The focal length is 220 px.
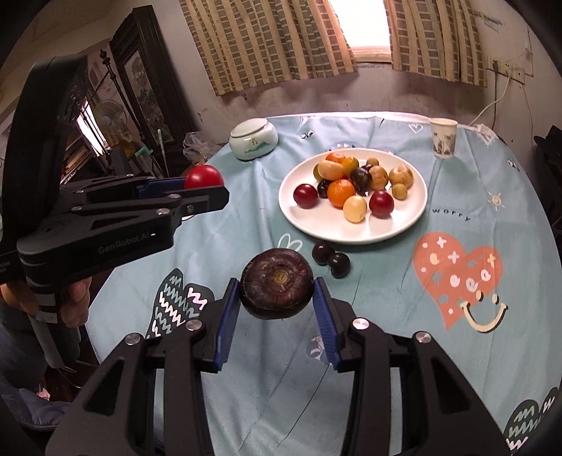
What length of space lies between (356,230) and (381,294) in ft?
0.343

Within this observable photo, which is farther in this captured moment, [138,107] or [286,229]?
[138,107]

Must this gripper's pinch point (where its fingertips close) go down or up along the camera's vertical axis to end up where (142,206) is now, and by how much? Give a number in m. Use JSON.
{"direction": "up", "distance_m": 0.048}

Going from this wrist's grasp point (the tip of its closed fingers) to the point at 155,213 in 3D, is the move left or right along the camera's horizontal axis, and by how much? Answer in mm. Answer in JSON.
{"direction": "left", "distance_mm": 58}

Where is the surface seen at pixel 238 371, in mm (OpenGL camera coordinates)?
(-48, -172, -216)

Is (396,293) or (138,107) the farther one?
(138,107)

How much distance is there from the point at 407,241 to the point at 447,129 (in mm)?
280

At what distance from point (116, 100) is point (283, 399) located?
7.880 feet

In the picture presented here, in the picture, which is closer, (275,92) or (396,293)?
(396,293)

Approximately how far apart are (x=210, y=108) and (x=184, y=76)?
36.7cm

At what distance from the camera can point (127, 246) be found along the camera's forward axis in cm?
7.5

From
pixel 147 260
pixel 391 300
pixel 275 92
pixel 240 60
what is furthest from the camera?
pixel 275 92

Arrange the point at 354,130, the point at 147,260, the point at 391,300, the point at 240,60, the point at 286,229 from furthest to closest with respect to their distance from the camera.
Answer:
the point at 240,60 > the point at 354,130 > the point at 147,260 > the point at 286,229 > the point at 391,300

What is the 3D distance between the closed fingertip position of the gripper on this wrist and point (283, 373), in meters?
0.147

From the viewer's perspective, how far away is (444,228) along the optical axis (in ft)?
0.840

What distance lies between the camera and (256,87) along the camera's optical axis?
1.116 metres

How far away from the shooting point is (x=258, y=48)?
87.8cm

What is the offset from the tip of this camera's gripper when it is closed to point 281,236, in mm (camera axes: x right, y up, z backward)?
(4, 24, -212)

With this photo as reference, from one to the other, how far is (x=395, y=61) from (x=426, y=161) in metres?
0.629

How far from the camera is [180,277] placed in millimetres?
342

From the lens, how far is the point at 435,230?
26.0 cm

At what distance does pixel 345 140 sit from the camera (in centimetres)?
50.2

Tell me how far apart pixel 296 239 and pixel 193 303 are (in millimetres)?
186

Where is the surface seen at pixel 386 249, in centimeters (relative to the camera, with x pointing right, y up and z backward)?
(14.9, -2.8, -27.1)

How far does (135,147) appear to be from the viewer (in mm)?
1848

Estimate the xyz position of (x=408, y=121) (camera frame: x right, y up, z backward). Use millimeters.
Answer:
(375, 309, -483)

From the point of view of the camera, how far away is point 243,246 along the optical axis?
1.161ft
